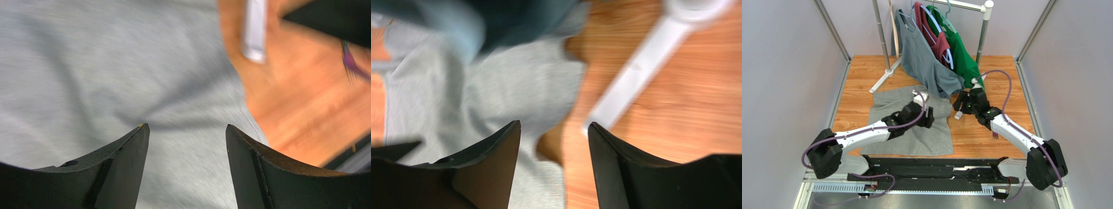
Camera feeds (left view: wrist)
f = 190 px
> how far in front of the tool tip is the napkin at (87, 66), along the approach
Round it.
11 cm
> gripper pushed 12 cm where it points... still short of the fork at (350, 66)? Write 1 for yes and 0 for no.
1
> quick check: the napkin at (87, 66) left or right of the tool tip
left
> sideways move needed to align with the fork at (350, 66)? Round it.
31 cm right
